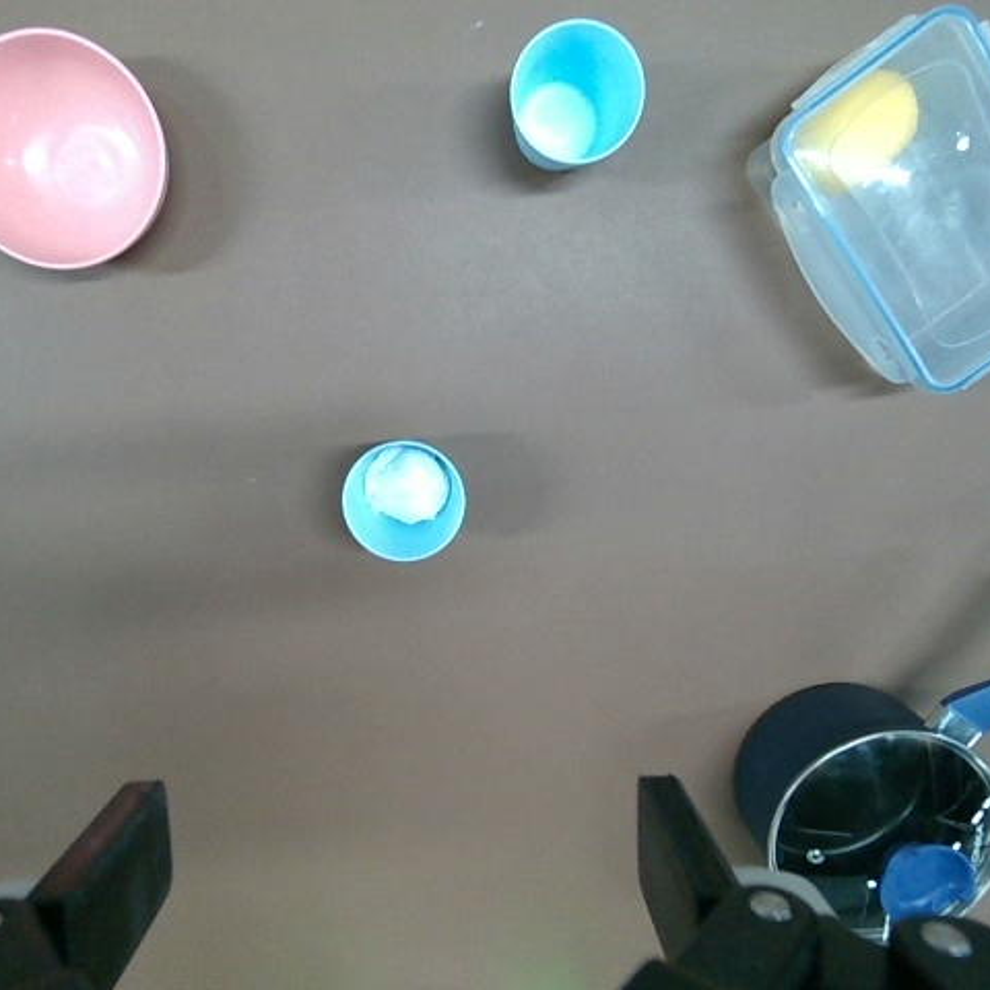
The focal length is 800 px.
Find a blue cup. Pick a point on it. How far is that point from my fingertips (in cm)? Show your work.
Where the fingertips would meet: pixel (406, 788), depth ≈ 16.4 cm
Blue cup: pixel (580, 83), depth ≈ 50.6 cm
Forward = object depth − fingertip depth = 50.6 − 16.4 = 34.2 cm
Right of the fingertips ≈ 8.8 cm
Down from the fingertips ≈ -32.4 cm
Straight-line distance = √(forward² + right² + down²) = √(34.2² + 8.8² + (-32.4)²) = 47.9 cm
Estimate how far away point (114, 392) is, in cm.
55.5
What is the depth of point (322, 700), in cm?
60.9
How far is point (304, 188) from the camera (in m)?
0.528
